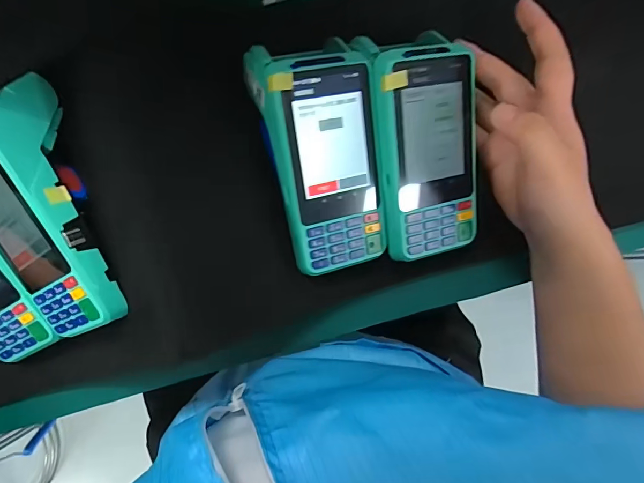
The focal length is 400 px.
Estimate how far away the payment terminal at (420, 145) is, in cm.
30.1
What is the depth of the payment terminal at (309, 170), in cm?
29.8
